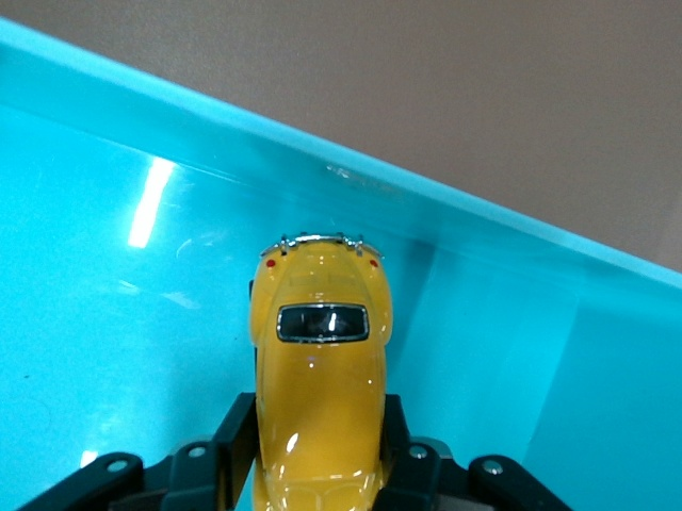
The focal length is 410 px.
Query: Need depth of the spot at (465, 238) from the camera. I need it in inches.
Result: That's 6.5 inches.
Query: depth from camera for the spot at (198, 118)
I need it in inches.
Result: 3.6 inches or so.
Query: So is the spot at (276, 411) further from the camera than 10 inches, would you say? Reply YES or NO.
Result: NO
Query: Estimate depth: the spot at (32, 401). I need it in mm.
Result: I'd say 168 millimeters.
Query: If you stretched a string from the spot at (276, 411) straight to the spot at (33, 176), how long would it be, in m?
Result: The distance is about 0.129 meters.
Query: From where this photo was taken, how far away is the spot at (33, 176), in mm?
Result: Roughly 157 millimeters from the viewpoint.
